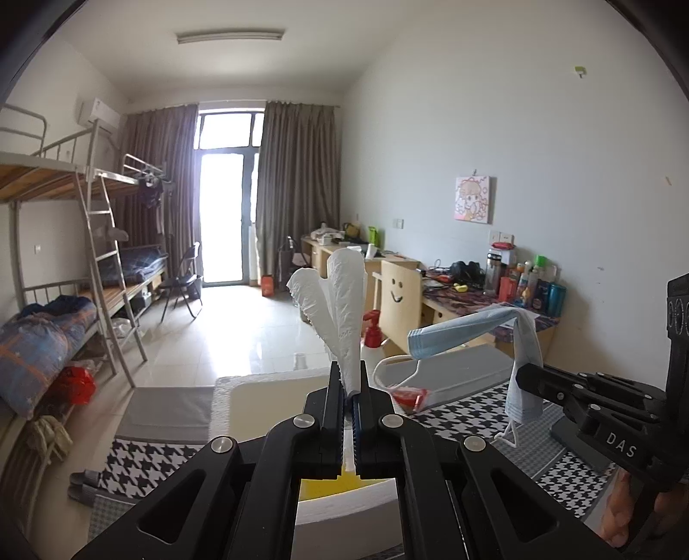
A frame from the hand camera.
How far away does pixel [184, 354] sit from the point where this was shot? (Unit: metres) Just the number.
Answer:
1.84
distance from camera to pixel [307, 509]? (Unit: metres) Just the number.
Answer:
0.13
Compare the depth of pixel [339, 180] and pixel [390, 325]. Which is farther?
Answer:
pixel [339, 180]
